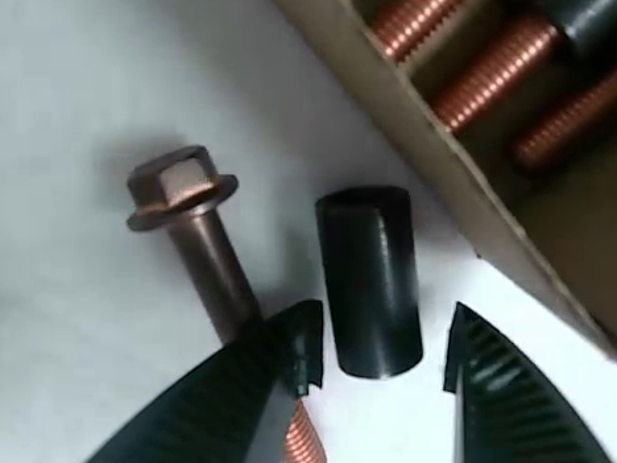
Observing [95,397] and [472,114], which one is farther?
[95,397]

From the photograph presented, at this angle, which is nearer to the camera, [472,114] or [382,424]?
[472,114]

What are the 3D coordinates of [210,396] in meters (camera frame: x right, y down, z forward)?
(-0.016, 0.027, 0.099)

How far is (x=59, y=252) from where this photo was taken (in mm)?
118

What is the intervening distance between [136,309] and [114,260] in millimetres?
11

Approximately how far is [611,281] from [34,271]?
0.335ft

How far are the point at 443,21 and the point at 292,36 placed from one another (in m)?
0.028

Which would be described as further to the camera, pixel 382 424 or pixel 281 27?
pixel 382 424

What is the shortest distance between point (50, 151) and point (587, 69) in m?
0.103

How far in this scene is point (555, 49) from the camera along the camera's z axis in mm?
104

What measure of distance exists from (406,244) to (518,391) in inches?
1.23

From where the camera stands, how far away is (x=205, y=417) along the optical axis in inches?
3.75

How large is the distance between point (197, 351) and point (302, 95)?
0.184 feet

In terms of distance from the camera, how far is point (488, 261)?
0.371ft

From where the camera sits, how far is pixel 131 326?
122 millimetres

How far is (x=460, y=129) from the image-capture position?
107 mm

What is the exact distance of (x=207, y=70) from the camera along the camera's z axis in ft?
0.366

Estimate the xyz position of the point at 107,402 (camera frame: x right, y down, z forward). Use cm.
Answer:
(-4.1, 3.5, 12.6)

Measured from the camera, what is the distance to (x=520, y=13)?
0.103 metres

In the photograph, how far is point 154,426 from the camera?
0.310 ft

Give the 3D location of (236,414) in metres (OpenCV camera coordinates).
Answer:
(-0.011, 0.029, 0.095)
